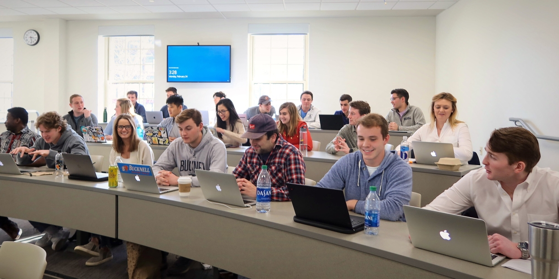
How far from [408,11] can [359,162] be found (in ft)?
19.4

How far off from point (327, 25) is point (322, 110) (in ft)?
5.63

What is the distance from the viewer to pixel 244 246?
1891mm

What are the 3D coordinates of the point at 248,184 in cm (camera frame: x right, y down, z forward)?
(-18, 25, 221)

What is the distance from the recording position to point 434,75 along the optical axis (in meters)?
7.60

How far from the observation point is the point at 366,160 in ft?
6.75

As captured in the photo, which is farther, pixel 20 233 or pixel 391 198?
pixel 20 233

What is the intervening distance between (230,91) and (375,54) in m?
3.03

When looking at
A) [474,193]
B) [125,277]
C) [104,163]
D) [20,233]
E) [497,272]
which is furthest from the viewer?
[104,163]

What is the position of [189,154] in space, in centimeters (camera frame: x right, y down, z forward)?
(-68, 11, 291)

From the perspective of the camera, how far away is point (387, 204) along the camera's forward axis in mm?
1821

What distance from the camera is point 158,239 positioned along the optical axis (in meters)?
2.24

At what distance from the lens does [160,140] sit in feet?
14.9

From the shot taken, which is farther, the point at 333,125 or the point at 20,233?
the point at 333,125

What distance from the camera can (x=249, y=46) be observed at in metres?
8.09

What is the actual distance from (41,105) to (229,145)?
20.4ft

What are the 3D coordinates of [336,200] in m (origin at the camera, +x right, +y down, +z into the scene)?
(0.23, 0.25, 1.56)

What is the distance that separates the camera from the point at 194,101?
8.17 m

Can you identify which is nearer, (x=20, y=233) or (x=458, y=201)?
(x=458, y=201)

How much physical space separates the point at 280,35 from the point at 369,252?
23.2ft

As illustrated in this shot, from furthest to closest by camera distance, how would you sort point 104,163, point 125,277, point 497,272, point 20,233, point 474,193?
point 104,163
point 20,233
point 125,277
point 474,193
point 497,272

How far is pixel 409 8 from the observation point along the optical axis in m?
6.75

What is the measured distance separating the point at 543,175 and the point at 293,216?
3.53 ft
